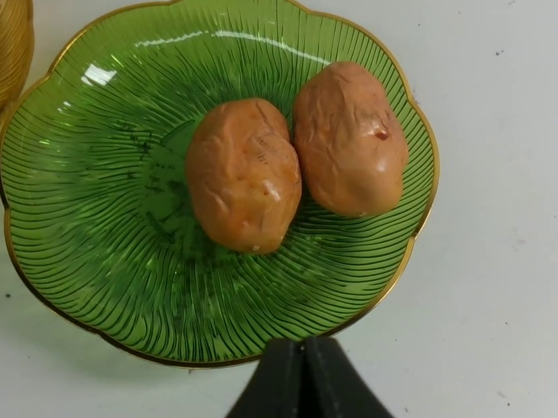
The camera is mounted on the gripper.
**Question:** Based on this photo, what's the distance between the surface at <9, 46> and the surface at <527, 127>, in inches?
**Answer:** About 14in apart.

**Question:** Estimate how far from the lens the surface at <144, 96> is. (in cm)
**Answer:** Roughly 41cm from the viewpoint.

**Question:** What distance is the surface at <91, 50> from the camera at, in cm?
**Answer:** 40cm, roughly.

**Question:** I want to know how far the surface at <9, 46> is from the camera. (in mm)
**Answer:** The depth is 421mm.

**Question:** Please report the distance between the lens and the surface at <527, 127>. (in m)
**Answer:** Roughly 0.41m.

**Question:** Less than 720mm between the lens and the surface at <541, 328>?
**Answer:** Yes

